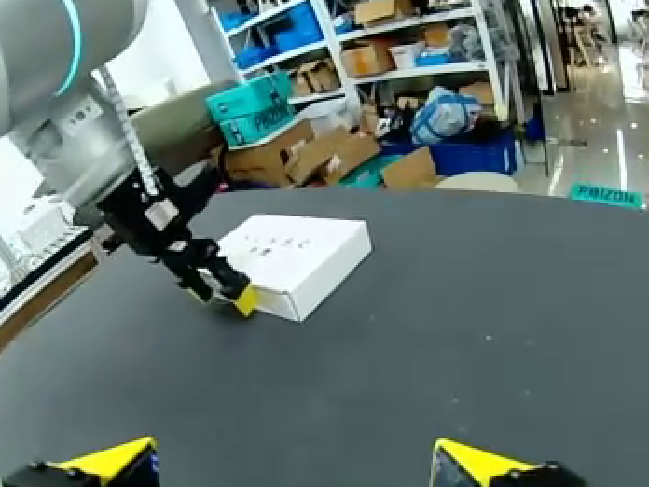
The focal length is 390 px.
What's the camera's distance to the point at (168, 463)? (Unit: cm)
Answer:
The depth is 28.7 cm.
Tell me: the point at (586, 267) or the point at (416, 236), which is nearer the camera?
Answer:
The point at (586, 267), it seems.
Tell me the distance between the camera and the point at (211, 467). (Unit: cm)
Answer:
The point at (211, 467) sits about 27.6 cm away.
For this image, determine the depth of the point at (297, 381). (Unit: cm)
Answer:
Looks like 33.9 cm.
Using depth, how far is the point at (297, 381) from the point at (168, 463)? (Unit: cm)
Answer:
Approximately 14.2 cm.
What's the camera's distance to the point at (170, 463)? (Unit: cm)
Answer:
The camera is 28.7 cm from the point at (170, 463).
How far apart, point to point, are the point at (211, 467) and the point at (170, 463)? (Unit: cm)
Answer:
Just about 4.5 cm.
